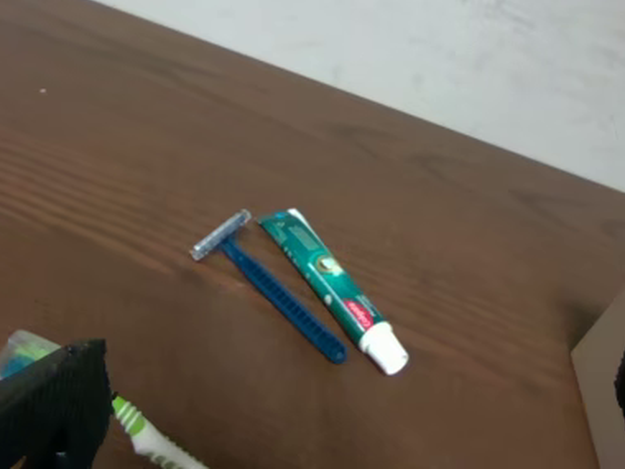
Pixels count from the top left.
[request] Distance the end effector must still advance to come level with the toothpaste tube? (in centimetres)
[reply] 18.0 centimetres
